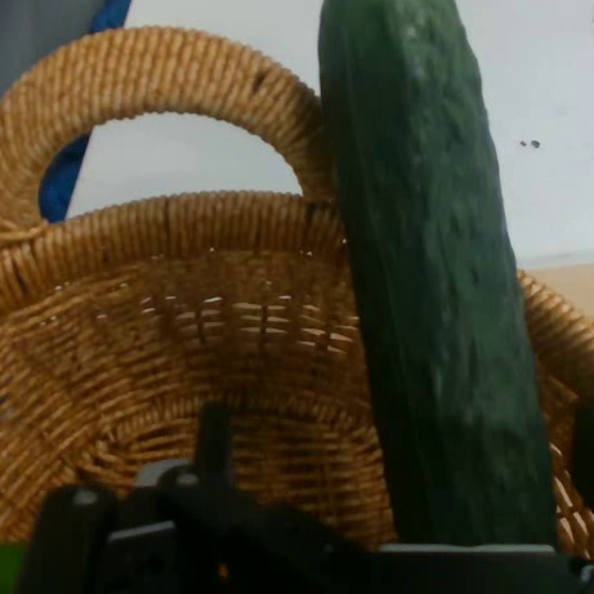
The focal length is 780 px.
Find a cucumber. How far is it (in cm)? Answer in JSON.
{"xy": [458, 419], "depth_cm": 16.4}
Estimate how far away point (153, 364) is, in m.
0.26
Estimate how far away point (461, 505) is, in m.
0.16
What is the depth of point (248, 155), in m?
0.34
